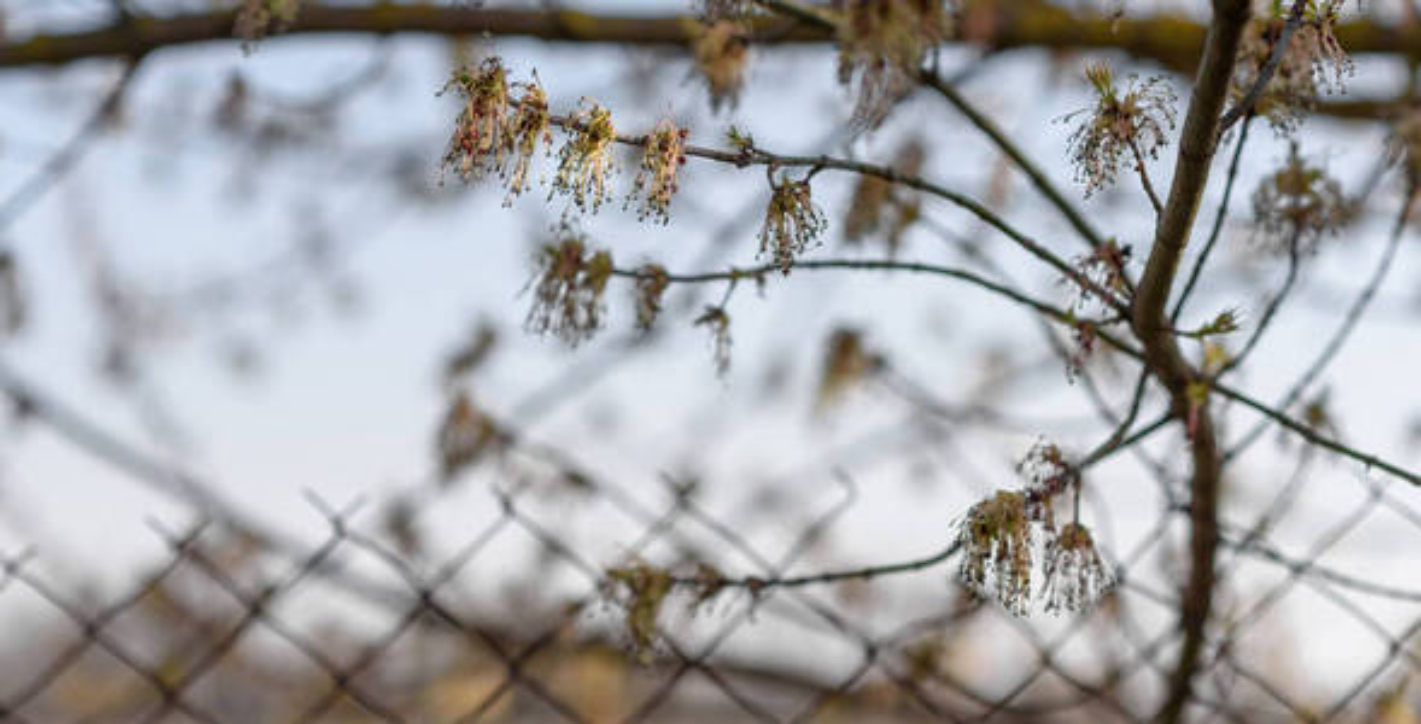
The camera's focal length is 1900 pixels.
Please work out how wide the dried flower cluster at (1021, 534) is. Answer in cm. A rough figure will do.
5

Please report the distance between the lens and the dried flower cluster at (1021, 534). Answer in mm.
625

